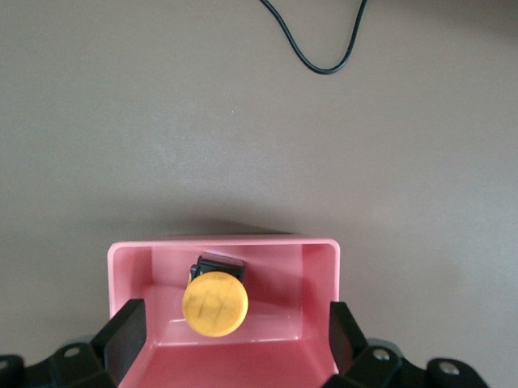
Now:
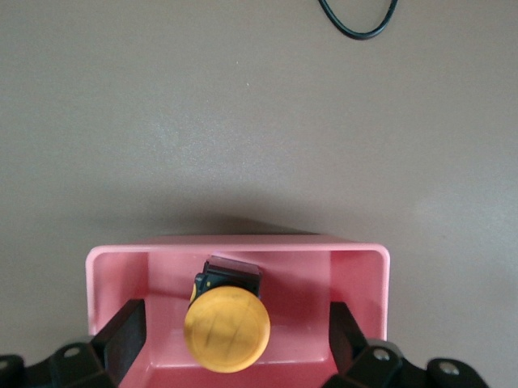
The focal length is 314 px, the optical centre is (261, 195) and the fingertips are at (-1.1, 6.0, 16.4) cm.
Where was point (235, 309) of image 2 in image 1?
[221, 287]
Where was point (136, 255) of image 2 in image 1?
[143, 250]
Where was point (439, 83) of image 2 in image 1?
[390, 109]
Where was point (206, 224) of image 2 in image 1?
[199, 226]
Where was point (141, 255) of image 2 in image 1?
[147, 251]
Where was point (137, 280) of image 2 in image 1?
[143, 270]
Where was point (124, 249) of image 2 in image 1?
[135, 244]
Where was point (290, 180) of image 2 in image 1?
[269, 189]
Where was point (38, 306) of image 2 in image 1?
[60, 296]
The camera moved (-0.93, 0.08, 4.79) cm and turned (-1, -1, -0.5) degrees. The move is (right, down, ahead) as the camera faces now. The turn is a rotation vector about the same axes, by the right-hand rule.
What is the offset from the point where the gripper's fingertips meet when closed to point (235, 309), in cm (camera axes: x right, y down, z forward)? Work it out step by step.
Same point in image 1: (221, 287)
Lens distortion: small
Corrected for the turn = (221, 287) rotated by (1, 1, 0.5) degrees = (226, 281)
Parallax in y = 281 - 309 = -28 px
Pixels from centre = 281 - 195 = 86 px
Depth = (focal length · move down - pixels from centre · move ahead) / parallax = (314 · 0.08 - 86 · 4.79) / (-28) = (25.12 - 411.94) / (-28) = -386.82 / (-28) = 13.8 cm
Right of the camera = (x - centre x) · depth / focal length = (235 - 261) · 13.8 / 314 = -1.1 cm
Down from the camera = (y - centre y) · depth / focal length = (309 - 195) · 13.8 / 314 = 5.0 cm
From the fingertips = (right, down, depth) - fingertips = (-1.1, 5.0, 13.8) - (-1.1, 6.0, 16.4) = (0.0, -1.0, -2.6) cm
Between the fingers? maybe
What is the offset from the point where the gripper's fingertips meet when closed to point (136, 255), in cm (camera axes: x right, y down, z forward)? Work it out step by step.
Same point in image 1: (143, 250)
Lens distortion: small, but the point shifts too little to triangulate reliably
Depth by eye ≈ 19.2 cm
Right of the camera = (x - centre x) · depth / focal length = (136 - 261) · 19.2 / 314 = -7.6 cm
Down from the camera = (y - centre y) · depth / focal length = (255 - 195) · 19.2 / 314 = 3.7 cm
From the fingertips = (right, down, depth) - fingertips = (-7.6, 3.7, 19.2) - (-1.1, 6.0, 16.4) = (-6.5, -2.3, 2.8) cm
Between the fingers? no
